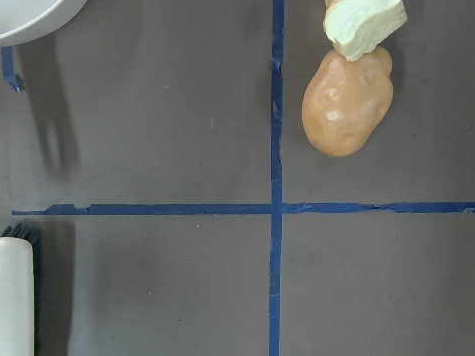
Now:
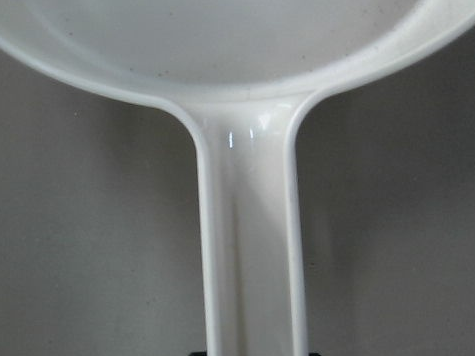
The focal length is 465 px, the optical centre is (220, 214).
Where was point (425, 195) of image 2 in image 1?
[108, 95]
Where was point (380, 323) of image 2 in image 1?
[90, 161]
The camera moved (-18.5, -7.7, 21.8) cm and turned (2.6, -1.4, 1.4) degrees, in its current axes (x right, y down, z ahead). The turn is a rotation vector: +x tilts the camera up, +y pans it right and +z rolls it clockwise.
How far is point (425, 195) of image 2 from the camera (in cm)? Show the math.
Match in image 1: (108, 95)
Lens distortion: small
Without the rotation = (108, 95) rotated by (-2.6, 1.4, -1.4) degrees = (118, 120)
Parallax in x = 118 - 425 = -307 px
Pixels from centre = 118 - 220 = -102 px
Depth = (focal length * move right - pixels from centre * move ahead) / parallax = (465 * (-18.5) - (-102) * 21.8) / (-307) = (-8602.5 - (-2223.6)) / (-307) = -6378.9 / (-307) = 20.8 cm
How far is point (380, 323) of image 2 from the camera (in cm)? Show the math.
Match in image 1: (90, 161)
Lens distortion: small
Without the rotation = (90, 161) rotated by (-2.6, 1.4, -1.4) degrees = (102, 186)
Parallax in x = 102 - 380 = -278 px
Pixels from centre = 102 - 220 = -118 px
Depth = (focal length * move right - pixels from centre * move ahead) / parallax = (465 * (-18.5) - (-118) * 21.8) / (-278) = (-8602.5 - (-2572.4)) / (-278) = -6030.1 / (-278) = 21.7 cm
